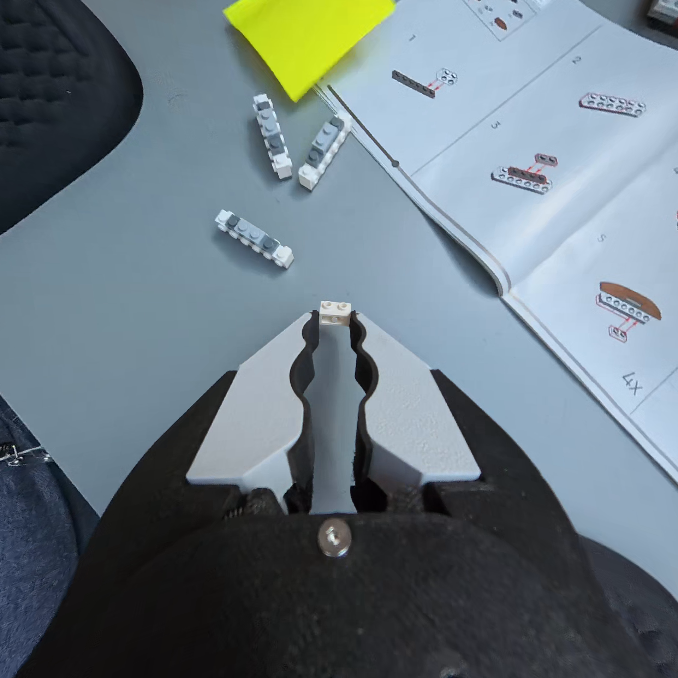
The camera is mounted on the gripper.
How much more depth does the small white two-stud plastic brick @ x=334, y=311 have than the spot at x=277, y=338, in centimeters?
approximately 3.2 cm
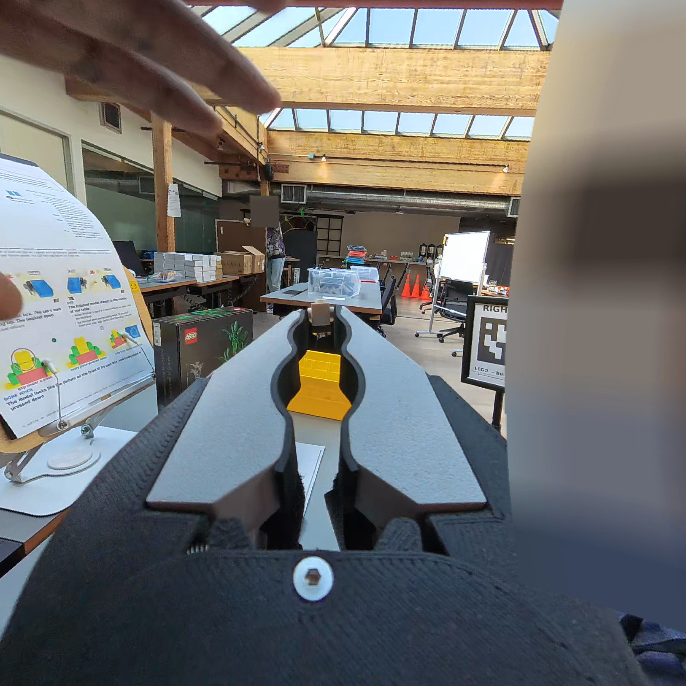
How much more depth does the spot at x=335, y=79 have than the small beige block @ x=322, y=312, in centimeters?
approximately 392.1 cm
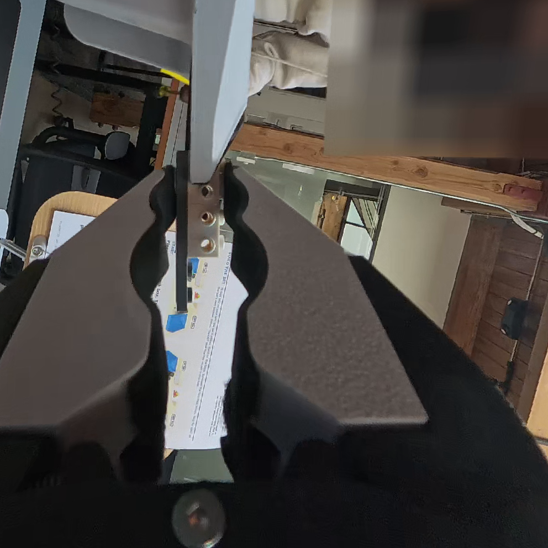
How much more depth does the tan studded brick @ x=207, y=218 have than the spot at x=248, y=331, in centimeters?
approximately 5.4 cm
